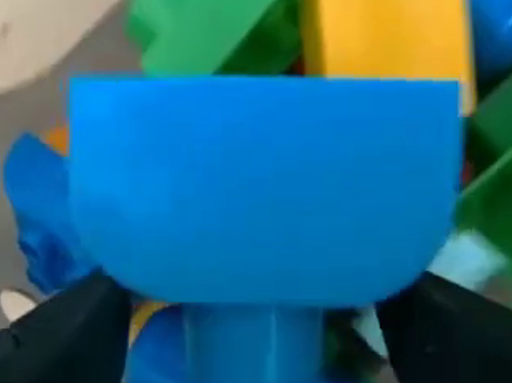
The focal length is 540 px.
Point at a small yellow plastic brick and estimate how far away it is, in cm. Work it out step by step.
Pixel: (384, 2)
Endpoints: (302, 38), (469, 26)
Apparent span = √((469 − 302)² + (38 − 26)²) = 167 px
True span ≈ 3.4 cm
Depth = focal length × true span ÷ apparent span = 540 × 3.4 ÷ 167 = 11.0 cm
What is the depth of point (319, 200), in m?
0.075
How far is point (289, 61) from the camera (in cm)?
13.7
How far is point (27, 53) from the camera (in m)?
0.214
